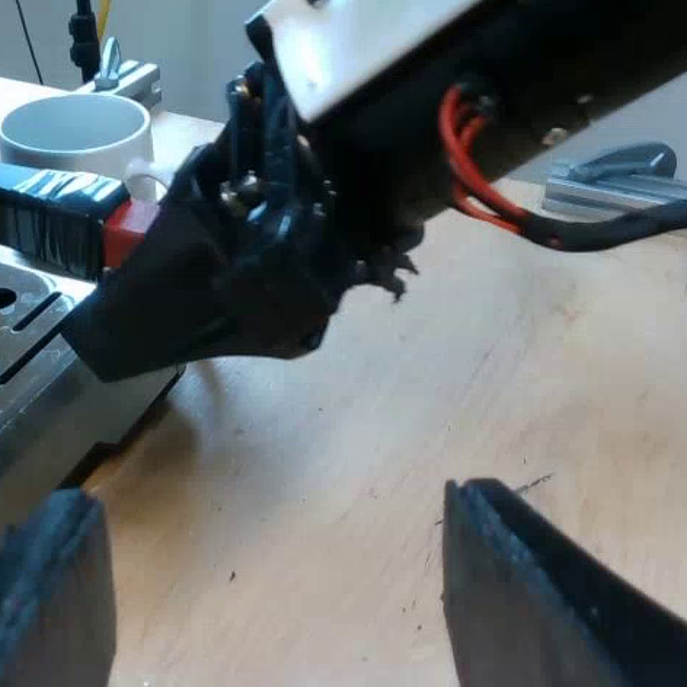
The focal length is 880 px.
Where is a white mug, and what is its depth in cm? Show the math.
Position in the image: (74, 125)
Edges: (9, 114), (152, 154)
Apparent span = sqrt((152 - 9)^2 + (154 - 114)^2) = 148 px
True span: about 8.2 cm
Distance from the camera = focal length * true span / apparent span = 880 * 8.2 / 148 = 48.8 cm
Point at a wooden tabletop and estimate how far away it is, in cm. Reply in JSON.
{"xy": [399, 409], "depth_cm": 42.8}
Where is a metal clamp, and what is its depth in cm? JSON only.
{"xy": [632, 176], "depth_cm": 58.7}
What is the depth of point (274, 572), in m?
0.349
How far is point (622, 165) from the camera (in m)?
0.588
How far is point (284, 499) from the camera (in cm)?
38.0
